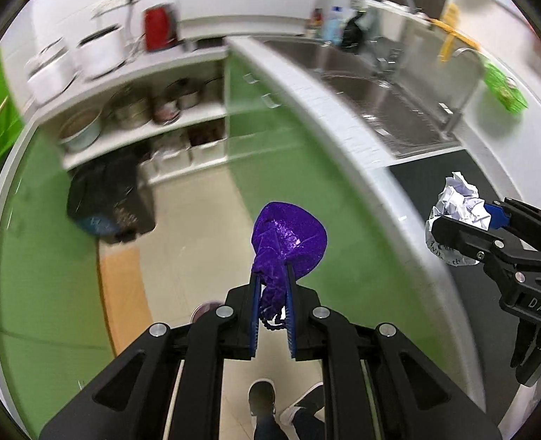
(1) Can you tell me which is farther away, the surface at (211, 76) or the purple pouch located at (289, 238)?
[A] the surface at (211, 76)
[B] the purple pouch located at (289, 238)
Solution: A
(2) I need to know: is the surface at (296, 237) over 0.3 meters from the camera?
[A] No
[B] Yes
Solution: A
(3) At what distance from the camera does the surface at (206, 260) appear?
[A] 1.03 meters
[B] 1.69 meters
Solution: A
